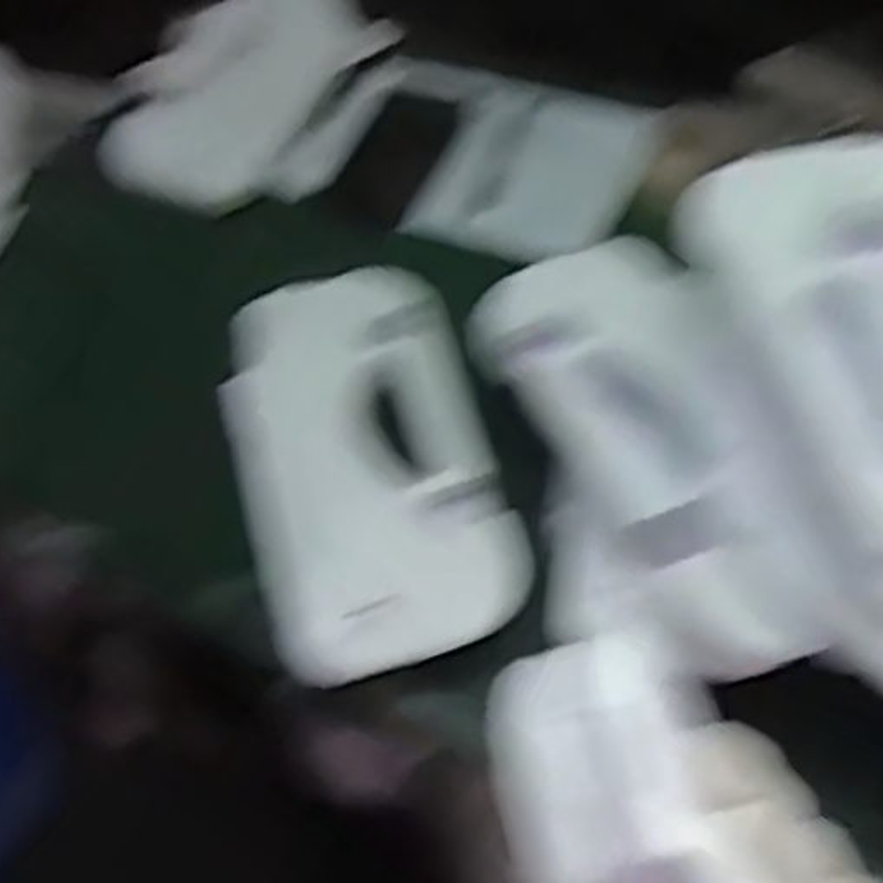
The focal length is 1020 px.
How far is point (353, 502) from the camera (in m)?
0.589
